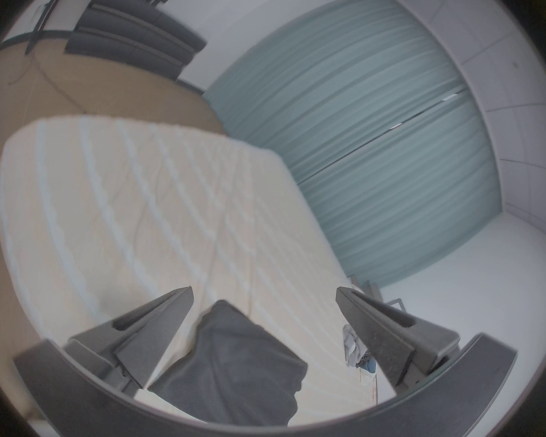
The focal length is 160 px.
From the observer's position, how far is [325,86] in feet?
3.972

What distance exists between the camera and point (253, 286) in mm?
339

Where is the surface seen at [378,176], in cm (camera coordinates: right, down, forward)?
(103.8, -41.0, 135.2)

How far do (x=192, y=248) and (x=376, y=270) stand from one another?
2.049 meters

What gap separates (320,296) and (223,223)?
556 millimetres

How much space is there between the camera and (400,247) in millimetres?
1483

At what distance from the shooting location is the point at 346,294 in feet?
0.272

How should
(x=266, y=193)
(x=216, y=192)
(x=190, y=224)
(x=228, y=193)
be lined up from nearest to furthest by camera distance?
(x=190, y=224) < (x=216, y=192) < (x=228, y=193) < (x=266, y=193)

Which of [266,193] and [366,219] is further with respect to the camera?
[366,219]

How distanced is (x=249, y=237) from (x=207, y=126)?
1446mm

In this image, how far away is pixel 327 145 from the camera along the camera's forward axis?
1.407m

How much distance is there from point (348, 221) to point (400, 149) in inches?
35.47

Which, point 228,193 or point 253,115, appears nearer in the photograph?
point 228,193

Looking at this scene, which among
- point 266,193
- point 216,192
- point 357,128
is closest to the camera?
point 216,192

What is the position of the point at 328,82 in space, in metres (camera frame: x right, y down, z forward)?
(0.555, -1.324, 1.186)

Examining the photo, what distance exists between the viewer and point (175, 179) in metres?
0.278

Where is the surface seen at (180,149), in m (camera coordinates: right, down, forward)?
(-0.217, -0.162, 0.318)

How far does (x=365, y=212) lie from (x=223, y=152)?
4.958ft

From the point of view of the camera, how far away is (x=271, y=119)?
1465 mm

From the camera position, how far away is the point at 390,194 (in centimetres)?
136.6

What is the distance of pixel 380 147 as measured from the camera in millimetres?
1265

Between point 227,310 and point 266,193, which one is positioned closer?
point 227,310

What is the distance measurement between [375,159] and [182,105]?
6.201 feet
